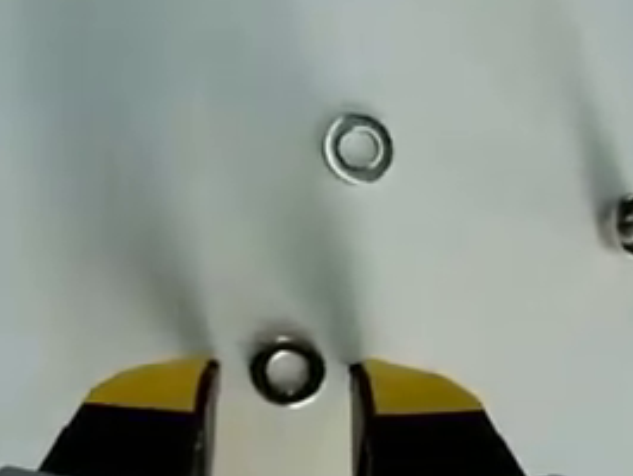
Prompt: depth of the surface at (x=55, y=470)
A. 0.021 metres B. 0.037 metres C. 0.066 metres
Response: C

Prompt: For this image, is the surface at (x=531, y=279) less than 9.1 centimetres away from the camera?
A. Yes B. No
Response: B

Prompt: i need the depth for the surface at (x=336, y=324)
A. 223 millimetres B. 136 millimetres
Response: B

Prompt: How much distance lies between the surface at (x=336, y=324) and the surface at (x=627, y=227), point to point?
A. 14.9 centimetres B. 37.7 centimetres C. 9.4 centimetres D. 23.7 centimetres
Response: C

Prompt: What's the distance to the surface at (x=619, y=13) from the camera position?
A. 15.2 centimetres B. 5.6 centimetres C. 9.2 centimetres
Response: A

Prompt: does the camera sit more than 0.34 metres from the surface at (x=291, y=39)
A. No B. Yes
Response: A

